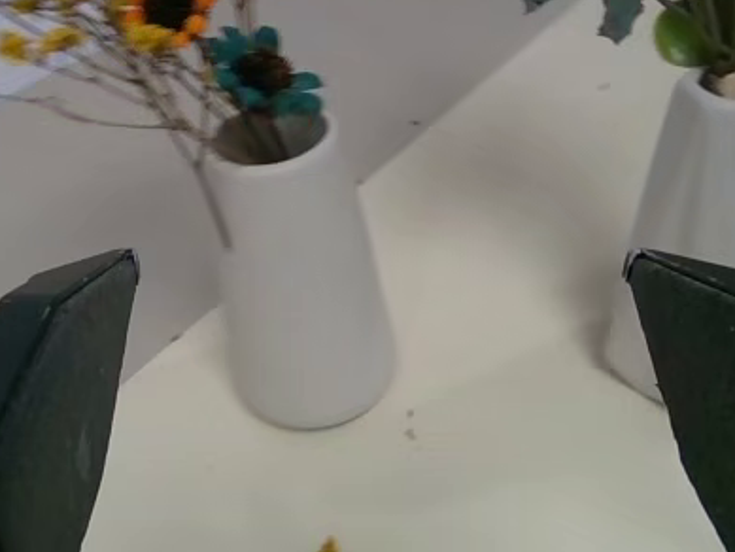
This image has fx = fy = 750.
Prompt: I'd like the distance from the camera to the point at 452,129. [millimeters] A rough figure will do. Answer in JSON.
Response: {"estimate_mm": 565}

Prompt: I'd like the distance from the camera to the point at 38,416. [millimeters] A rough figure will do. Answer in JSON.
Response: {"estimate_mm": 68}

Prompt: I'd like the distance from the camera to the point at 274,339. [millimeters] A rough figure will do. Answer in JSON.
Response: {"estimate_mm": 336}

Prompt: I'd like the distance from the camera to the point at 414,354. [millimeters] A rough figure will do. Answer in JSON.
Response: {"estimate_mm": 397}

Prompt: I'd like the distance from the camera to the point at 339,407. [millimeters] A rough figure will do. Answer in JSON.
Response: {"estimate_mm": 361}

Prompt: I'd like the distance from the camera to the point at 48,8. [millimeters] A rough figure will do. Answer in JSON.
Response: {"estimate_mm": 236}

